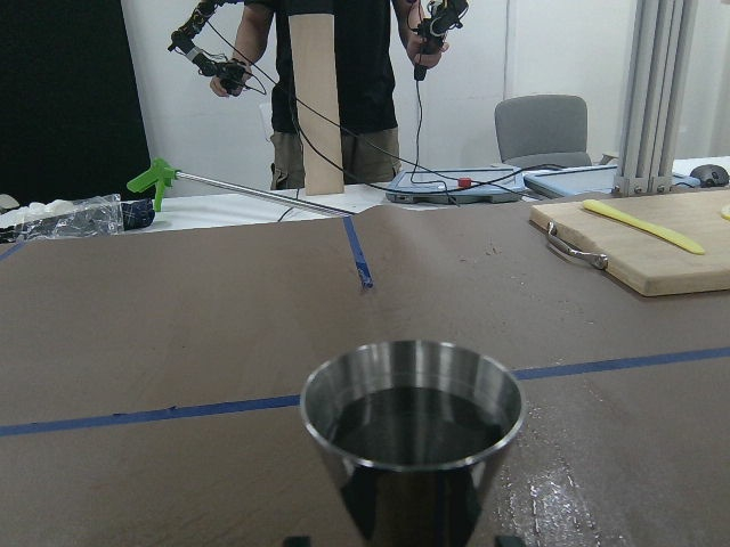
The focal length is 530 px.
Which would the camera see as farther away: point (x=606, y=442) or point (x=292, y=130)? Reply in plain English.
The farther one is point (x=292, y=130).

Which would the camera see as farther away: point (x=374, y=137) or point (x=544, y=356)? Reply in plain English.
The farther one is point (x=374, y=137).

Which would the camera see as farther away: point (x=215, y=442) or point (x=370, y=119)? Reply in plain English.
The farther one is point (x=370, y=119).

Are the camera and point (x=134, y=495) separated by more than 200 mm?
yes

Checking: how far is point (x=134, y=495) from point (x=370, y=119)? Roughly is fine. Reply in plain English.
It comes to 1472 mm.

